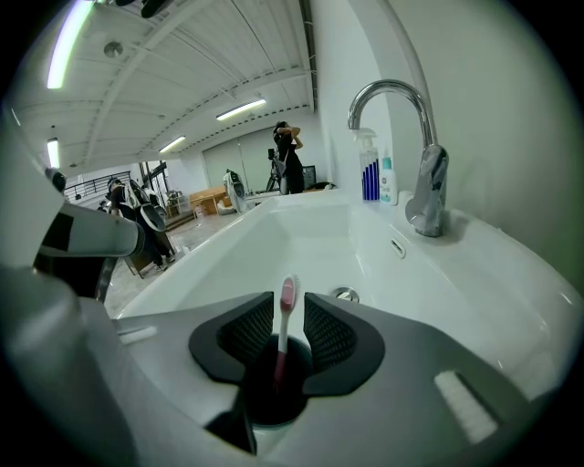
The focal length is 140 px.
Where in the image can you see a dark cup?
[273,406]

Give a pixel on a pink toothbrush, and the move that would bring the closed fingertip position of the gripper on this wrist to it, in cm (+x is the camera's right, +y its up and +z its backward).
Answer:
(286, 310), offset (0.1, -1.1, 0.6)

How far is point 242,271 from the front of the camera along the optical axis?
293mm

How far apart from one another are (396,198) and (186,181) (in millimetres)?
6667

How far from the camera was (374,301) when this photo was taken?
0.811 ft

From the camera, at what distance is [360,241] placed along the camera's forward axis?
37.8 centimetres

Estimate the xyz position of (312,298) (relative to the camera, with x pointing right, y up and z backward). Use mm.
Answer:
(13, -48, -90)

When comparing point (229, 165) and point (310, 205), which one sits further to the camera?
point (229, 165)

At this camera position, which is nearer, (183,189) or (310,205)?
(310,205)

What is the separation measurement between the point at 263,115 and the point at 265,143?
0.921 metres

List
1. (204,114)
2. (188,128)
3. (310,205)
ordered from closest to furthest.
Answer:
(310,205)
(204,114)
(188,128)

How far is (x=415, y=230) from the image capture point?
0.203 metres

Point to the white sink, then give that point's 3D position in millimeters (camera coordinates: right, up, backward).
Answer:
(301,236), at (31, -27, -522)

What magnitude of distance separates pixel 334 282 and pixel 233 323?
304 millimetres

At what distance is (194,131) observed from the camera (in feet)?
10.576

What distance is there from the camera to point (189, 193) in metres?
4.899

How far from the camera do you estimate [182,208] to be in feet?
16.584

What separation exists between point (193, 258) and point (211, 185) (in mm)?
5834

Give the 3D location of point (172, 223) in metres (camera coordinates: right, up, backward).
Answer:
(-4.406, 0.242, -4.138)

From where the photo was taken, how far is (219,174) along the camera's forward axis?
15.248 feet
